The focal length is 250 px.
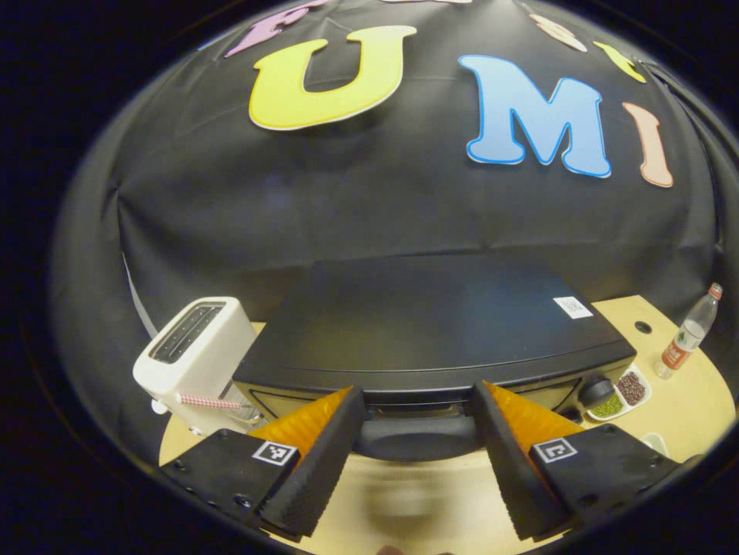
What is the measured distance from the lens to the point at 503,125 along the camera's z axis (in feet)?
1.00

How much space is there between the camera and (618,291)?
40.8 cm

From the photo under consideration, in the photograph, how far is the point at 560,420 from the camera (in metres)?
0.07

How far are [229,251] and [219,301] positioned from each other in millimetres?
183

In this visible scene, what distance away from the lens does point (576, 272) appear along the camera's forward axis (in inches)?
16.08

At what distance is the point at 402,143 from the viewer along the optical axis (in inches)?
13.87

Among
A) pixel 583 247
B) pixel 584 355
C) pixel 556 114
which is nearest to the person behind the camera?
pixel 584 355

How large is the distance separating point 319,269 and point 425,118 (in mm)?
327

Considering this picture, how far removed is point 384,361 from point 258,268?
1.404ft

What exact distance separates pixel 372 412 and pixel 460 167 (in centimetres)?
40.9

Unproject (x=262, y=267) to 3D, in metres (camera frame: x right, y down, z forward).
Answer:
(-0.231, -0.025, 0.495)

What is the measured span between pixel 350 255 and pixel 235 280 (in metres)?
0.30

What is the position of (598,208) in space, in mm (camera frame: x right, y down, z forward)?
(470, -174, 329)

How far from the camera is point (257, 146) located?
369 millimetres

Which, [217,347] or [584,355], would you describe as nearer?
[584,355]

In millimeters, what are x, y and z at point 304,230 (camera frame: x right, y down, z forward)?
(-125, -98, 447)

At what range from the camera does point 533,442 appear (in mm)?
60

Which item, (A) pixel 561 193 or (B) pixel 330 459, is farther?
(A) pixel 561 193

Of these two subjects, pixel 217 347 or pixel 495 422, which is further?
pixel 217 347

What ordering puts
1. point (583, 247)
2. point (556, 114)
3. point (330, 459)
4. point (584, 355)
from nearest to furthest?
1. point (330, 459)
2. point (584, 355)
3. point (556, 114)
4. point (583, 247)

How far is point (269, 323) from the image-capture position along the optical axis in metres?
0.23

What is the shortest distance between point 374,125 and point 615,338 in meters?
0.46

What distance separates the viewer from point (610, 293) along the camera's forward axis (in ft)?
1.36
